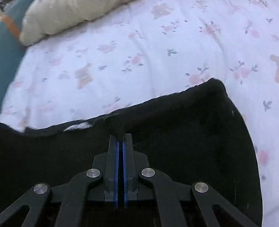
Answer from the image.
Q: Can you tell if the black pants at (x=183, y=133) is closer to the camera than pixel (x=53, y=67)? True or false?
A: true
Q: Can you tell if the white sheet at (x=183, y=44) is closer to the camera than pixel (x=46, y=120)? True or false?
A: true
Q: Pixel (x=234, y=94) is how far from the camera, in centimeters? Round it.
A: approx. 23 cm
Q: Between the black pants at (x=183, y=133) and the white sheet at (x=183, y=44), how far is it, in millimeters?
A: approx. 179 mm
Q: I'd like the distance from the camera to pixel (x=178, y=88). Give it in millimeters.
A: approx. 268 mm
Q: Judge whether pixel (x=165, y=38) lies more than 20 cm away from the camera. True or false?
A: true
